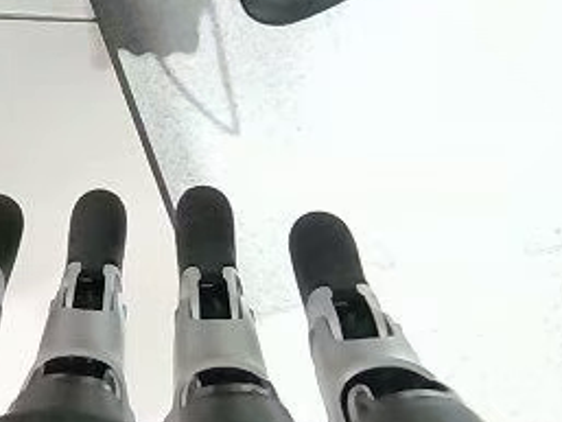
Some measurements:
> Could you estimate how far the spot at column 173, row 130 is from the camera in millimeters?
The camera is 587 millimeters from the spot at column 173, row 130.
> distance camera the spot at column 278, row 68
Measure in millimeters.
Somewhere near 583 millimeters.
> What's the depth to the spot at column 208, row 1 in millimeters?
574 millimeters from the camera.
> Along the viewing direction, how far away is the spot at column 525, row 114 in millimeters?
About 607 millimeters from the camera.
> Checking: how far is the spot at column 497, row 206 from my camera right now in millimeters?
Its depth is about 617 millimeters.
